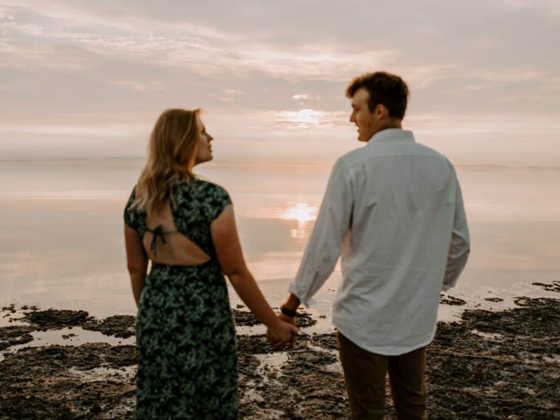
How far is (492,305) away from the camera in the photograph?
833 cm

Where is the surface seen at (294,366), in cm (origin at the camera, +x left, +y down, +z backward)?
(-15, 165, -558)

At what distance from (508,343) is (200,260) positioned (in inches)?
199

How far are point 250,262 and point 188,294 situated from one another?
915 centimetres

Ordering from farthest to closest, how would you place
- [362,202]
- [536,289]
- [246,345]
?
[536,289] > [246,345] > [362,202]

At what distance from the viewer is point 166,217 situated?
2.62 meters

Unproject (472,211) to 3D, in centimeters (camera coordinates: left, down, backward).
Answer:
(-854, 8, -2360)

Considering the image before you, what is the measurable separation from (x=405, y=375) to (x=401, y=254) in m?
0.70

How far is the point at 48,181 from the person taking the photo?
43.7 metres

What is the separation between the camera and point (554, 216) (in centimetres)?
2222

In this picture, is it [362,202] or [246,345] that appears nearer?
[362,202]

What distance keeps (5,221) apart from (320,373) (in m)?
15.6

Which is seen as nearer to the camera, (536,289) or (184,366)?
(184,366)

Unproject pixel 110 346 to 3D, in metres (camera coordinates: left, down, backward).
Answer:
(1.96, 1.58, -6.14)

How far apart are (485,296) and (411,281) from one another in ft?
23.1

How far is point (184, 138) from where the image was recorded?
259cm

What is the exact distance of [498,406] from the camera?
15.4ft

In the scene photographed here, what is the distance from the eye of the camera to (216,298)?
273cm

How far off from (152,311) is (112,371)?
123 inches

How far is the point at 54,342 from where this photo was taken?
6342 mm

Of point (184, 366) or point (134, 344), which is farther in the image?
point (134, 344)

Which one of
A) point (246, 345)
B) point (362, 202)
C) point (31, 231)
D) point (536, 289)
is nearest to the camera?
point (362, 202)

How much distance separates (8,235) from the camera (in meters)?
15.0
